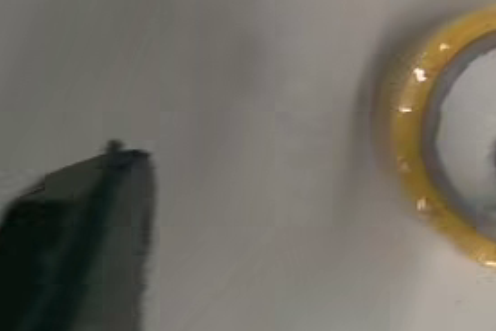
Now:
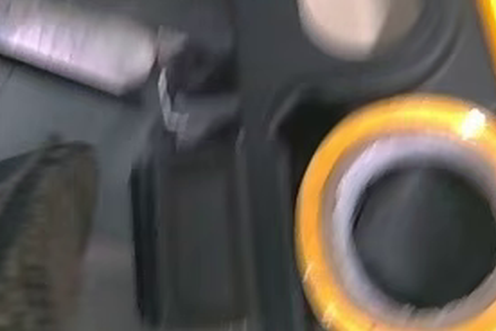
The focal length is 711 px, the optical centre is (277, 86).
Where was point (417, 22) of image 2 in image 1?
out of view
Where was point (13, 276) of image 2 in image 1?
on the gripper
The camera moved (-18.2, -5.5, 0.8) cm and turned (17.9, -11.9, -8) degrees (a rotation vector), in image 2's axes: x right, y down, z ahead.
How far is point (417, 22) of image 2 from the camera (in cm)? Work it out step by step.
In image 1: out of view, so can't triangulate
Depth ≈ 15.6 cm
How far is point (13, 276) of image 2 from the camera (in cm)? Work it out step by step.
In image 1: it moves with the camera, so can't triangulate
Depth ≈ 6.6 cm
